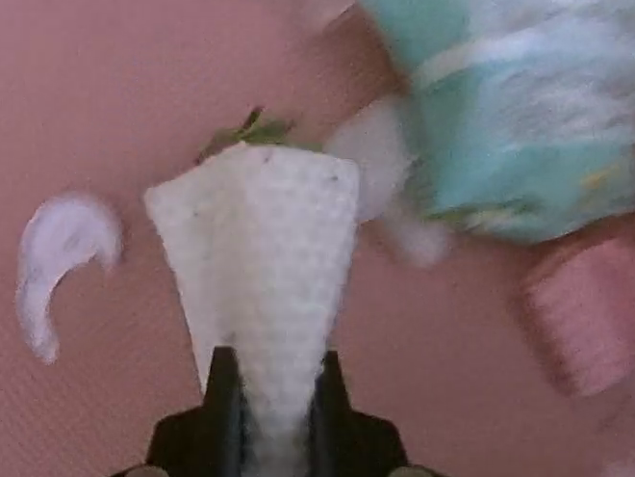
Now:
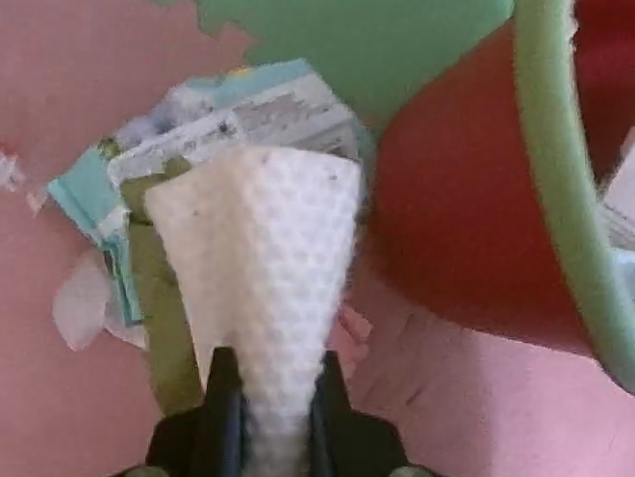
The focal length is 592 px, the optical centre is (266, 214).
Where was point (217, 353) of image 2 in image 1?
on the gripper
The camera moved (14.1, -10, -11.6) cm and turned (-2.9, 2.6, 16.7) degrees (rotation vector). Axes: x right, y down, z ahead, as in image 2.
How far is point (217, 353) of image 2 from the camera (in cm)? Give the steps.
Match in image 1: it moves with the camera, so can't triangulate
Depth ≈ 11.1 cm
